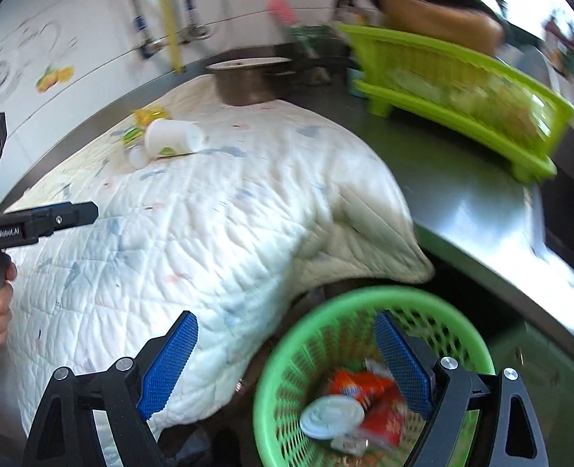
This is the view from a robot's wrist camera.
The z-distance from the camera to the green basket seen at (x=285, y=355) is 23 cm.
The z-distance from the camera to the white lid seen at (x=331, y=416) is 29 cm.
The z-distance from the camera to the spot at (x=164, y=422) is 22 cm.
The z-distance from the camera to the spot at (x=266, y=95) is 48 cm.
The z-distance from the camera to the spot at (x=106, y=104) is 43 cm.
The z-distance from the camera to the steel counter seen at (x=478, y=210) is 25 cm.
